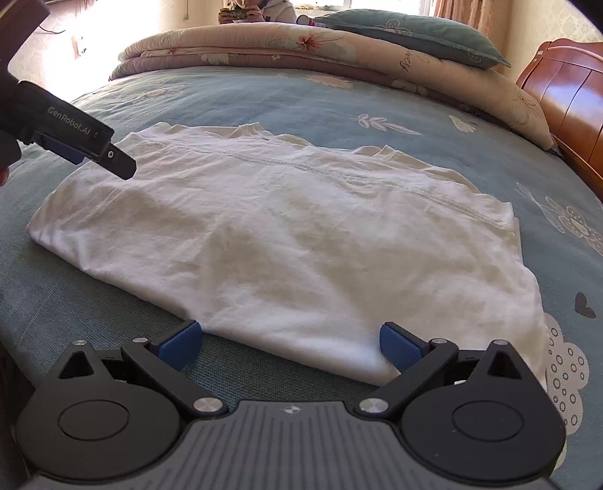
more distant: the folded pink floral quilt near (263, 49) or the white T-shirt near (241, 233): The folded pink floral quilt
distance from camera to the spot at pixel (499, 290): 0.15 m
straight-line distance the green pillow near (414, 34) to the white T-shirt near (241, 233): 0.98 m
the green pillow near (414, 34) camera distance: 0.65 m
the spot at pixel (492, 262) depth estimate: 0.16 m
